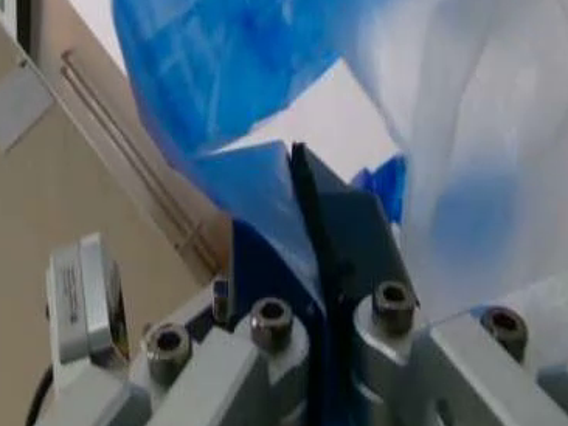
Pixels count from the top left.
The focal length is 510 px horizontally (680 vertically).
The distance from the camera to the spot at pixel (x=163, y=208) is 10.6 ft.
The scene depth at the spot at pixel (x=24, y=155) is 6.3 ft.
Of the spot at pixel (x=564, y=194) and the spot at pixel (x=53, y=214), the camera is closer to the spot at pixel (x=564, y=194).
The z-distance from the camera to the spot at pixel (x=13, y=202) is 6.1 ft.
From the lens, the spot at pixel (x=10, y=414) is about 5.6 ft away.
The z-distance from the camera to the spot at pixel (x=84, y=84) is 10.7 ft.
